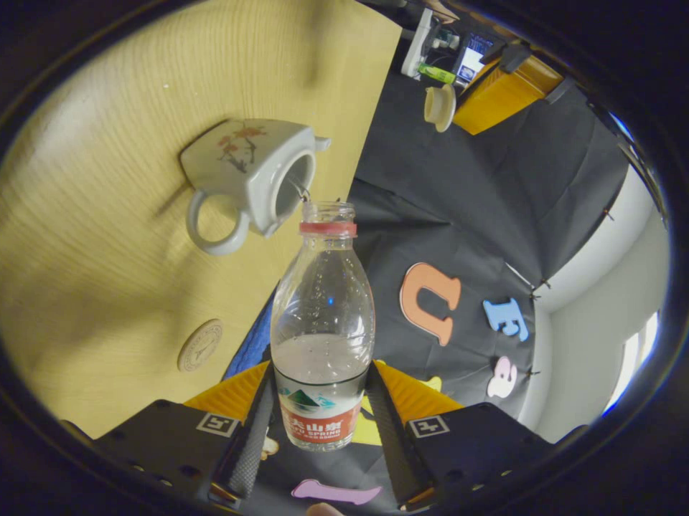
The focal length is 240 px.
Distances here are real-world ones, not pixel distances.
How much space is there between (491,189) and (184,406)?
1.144 metres

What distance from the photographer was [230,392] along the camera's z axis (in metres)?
0.086

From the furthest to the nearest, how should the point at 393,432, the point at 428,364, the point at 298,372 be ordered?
the point at 428,364 > the point at 298,372 > the point at 393,432

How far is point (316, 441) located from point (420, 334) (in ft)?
2.249

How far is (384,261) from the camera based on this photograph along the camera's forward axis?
2.508ft

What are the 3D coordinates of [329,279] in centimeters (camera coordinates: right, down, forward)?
(-0.7, 1.1, 11.2)

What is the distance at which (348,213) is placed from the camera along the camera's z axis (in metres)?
0.117

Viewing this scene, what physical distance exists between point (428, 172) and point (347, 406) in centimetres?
97.0

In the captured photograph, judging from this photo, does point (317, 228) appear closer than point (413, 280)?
Yes

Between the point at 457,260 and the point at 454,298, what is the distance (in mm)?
161

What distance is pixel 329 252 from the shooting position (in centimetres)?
11.5

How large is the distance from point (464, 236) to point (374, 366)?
85.4cm

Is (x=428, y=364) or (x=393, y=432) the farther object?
(x=428, y=364)

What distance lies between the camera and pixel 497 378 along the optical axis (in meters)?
0.639

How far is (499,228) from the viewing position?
846 mm

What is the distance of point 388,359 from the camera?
66.0cm

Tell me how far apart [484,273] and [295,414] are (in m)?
0.903

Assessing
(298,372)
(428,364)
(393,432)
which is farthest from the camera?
(428,364)

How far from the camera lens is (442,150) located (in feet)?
2.781

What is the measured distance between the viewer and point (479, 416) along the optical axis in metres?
0.061

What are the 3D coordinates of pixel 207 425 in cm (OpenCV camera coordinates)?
(-4.7, 6.6, 5.1)

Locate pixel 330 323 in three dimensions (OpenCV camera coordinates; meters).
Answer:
(-0.006, 0.035, 0.107)

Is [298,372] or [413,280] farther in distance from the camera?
[413,280]
